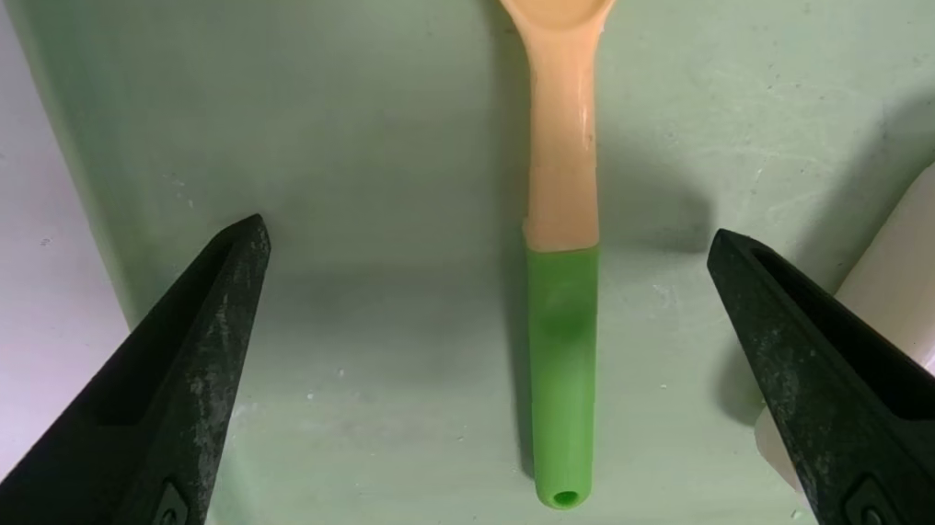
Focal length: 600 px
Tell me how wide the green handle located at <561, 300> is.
1.3 cm
